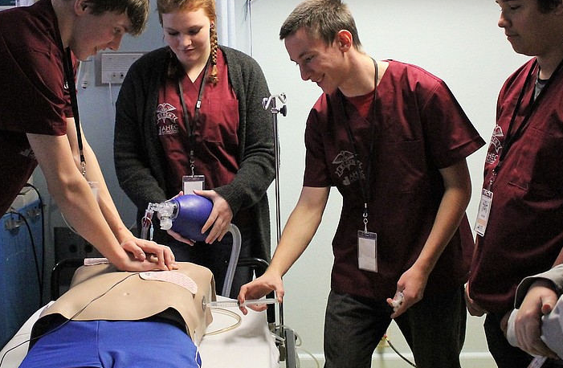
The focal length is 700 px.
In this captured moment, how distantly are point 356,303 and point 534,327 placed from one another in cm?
80

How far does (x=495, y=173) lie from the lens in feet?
5.60

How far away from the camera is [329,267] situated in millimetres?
3056

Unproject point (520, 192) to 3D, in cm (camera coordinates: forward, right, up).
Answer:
(156, 53, -2)

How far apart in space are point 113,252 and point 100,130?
1261mm

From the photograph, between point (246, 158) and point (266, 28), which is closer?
point (246, 158)

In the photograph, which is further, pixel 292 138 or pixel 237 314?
pixel 292 138

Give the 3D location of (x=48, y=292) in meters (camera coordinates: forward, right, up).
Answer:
(3.05, -1.01, -0.47)

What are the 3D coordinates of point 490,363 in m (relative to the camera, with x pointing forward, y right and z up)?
(3.04, 0.89, -0.76)

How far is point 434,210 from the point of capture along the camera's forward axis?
6.31 ft

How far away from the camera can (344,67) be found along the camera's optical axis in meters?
1.93

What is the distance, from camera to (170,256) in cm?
200

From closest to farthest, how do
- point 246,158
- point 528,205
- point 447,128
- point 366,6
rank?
point 528,205, point 447,128, point 246,158, point 366,6

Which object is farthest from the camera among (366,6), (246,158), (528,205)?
(366,6)

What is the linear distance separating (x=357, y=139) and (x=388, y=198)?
0.19m

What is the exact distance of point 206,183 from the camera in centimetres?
236

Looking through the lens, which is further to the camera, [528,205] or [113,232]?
[113,232]

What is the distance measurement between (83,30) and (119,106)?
65 centimetres

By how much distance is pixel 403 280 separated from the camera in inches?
71.5

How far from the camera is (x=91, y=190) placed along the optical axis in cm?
188

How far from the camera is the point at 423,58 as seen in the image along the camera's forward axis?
2.97 meters

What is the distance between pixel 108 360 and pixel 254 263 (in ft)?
2.64

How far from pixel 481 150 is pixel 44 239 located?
75.5 inches
